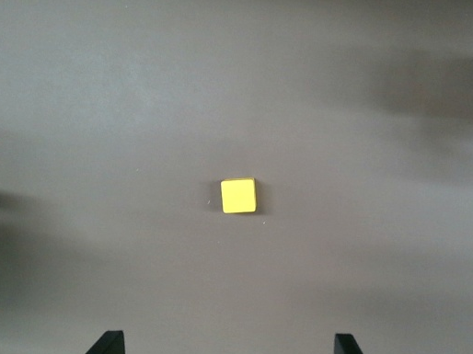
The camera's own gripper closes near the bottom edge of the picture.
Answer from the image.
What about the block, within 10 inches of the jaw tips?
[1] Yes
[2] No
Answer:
2
